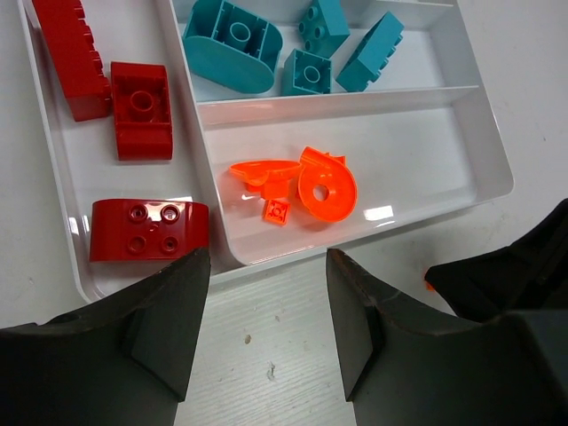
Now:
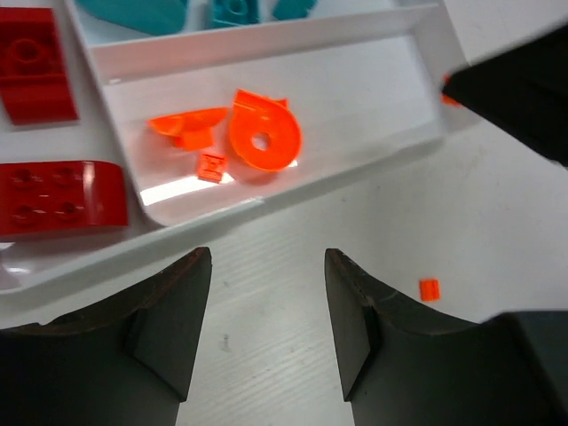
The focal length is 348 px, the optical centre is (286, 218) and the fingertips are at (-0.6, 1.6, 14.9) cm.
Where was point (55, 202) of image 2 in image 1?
[161, 237]
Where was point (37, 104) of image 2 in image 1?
[145, 146]
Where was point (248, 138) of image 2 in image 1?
[311, 189]
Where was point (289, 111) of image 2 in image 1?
[347, 168]
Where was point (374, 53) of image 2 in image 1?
[418, 121]
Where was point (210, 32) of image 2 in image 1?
[290, 97]
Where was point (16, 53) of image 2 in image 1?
[134, 103]
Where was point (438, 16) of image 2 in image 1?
[477, 95]
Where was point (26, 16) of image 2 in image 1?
[145, 72]
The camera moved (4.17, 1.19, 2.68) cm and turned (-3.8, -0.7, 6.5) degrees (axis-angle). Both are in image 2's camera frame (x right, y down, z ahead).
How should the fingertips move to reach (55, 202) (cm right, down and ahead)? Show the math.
Same point in image 1: (161, 237)
Lens distortion: small
Corrected for the turn = (161, 237) rotated by (3.8, 0.7, -6.5) degrees = (168, 228)
Shift in x = 168 − 55 = 113 px
Pixels from centre = 168 − 286 = -118 px
Depth = (focal length × move right − pixels from centre × move ahead) ÷ shift = (348 × 4.17 − (-118) × 2.68) ÷ 113 = (1451.16 − (-316.24)) ÷ 113 = 1767.4 ÷ 113 = 15.6 cm
Right of the camera = (x − centre x) × depth ÷ focal length = (55 − 286) × 15.6 ÷ 348 = -10.4 cm
Down from the camera = (y − centre y) × depth ÷ focal length = (202 − 218) × 15.6 ÷ 348 = -0.7 cm
From the fingertips = (right, down, depth) − fingertips = (-10.4, -0.7, 15.6) − (-0.6, 1.6, 14.9) = (-9.8, -2.3, 0.7) cm
Would the fingertips close on that exact spot? no
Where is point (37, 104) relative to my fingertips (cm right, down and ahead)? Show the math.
Same point in image 1: (145, 146)
Lens distortion: small
Corrected for the turn = (145, 146) rotated by (3.8, 0.7, -6.5) degrees = (139, 139)
Shift in x = 139 − 37 = 102 px
Pixels from centre = 139 − 286 = -147 px
Depth = (focal length × move right − pixels from centre × move ahead) ÷ shift = (348 × 4.17 − (-147) × 2.68) ÷ 102 = (1451.16 − (-393.96)) ÷ 102 = 1845.12 ÷ 102 = 18.1 cm
Right of the camera ≈ -13.1 cm
Down from the camera ≈ -6.0 cm
From the fingertips = (right, down, depth) − fingertips = (-13.1, -6.0, 18.1) − (-0.6, 1.6, 14.9) = (-12.5, -7.6, 3.2) cm
Would the fingertips close on that exact spot? no
